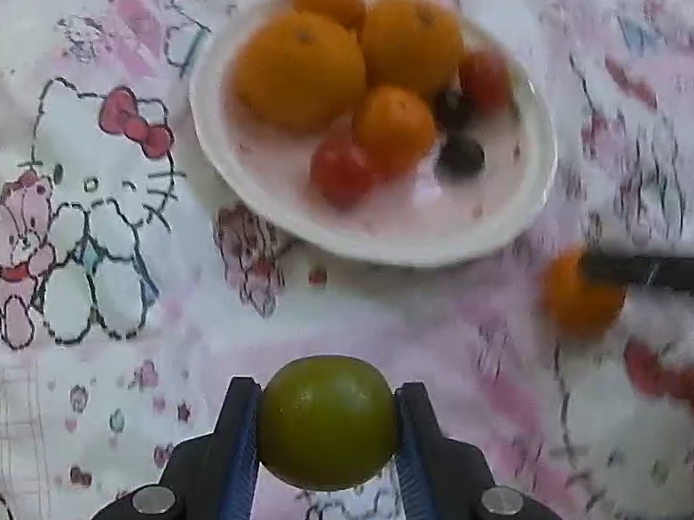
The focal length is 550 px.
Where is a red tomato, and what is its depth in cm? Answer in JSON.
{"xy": [343, 171], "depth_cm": 25.6}
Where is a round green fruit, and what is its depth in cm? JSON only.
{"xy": [328, 432], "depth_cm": 10.5}
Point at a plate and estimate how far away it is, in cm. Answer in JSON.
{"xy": [417, 220], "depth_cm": 27.2}
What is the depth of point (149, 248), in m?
0.231
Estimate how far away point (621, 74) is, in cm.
32.8
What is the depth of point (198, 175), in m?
0.255
